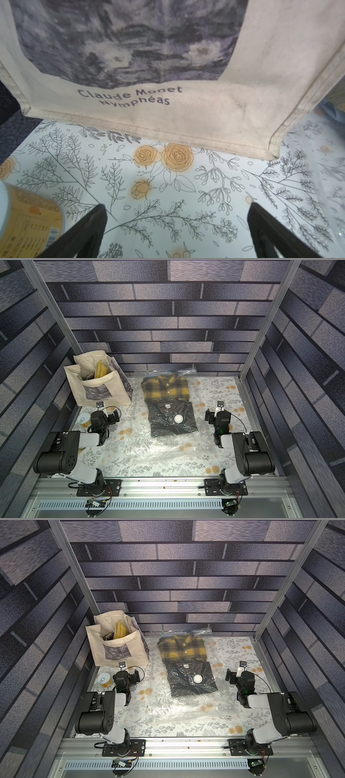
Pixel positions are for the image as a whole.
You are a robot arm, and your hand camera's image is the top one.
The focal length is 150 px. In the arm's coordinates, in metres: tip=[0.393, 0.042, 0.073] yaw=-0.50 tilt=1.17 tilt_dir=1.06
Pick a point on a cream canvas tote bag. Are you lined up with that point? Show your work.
Cream canvas tote bag: pixel (167, 67)
Spot straight below the gripper: (174, 225)
Error right in the picture ≈ -0.005 m
Error up in the picture ≈ 0.079 m
Picture right, in the arm's axes = (cos(yaw), sin(yaw)) = (cos(-0.50), sin(-0.50)) = (0.878, -0.479)
Picture up, in the arm's axes = (-sin(yaw), cos(yaw)) = (0.479, 0.878)
Move = error right × picture right + error up × picture up = -0.005 × (0.878, -0.479) + 0.079 × (0.479, 0.878) = (0.033, 0.072) m
New position = tip + move = (0.393, 0.042) + (0.033, 0.072) = (0.426, 0.114) m
Length of the move = √(0.033² + 0.072²) = 0.079 m
Lined up (within 0.02 m)? 0.079 ≥ 0.02, so no
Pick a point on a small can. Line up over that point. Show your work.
Small can: pixel (10, 218)
Spot straight below the gripper: (174, 225)
Error right in the picture ≈ -0.105 m
Error up in the picture ≈ -0.004 m
Picture right, in the arm's axes = (cos(yaw), sin(yaw)) = (cos(-0.50), sin(-0.50)) = (0.878, -0.479)
Picture up, in the arm's axes = (-sin(yaw), cos(yaw)) = (0.479, 0.878)
Move = error right × picture right + error up × picture up = -0.105 × (0.878, -0.479) + (-0.004) × (0.479, 0.878) = (-0.094, 0.047) m
New position = tip + move = (0.393, 0.042) + (-0.094, 0.047) = (0.299, 0.089) m
Length of the move = √((-0.094)² + 0.047²) = 0.105 m
Lined up already (within 0.02 m)? 0.105 ≥ 0.02, so no
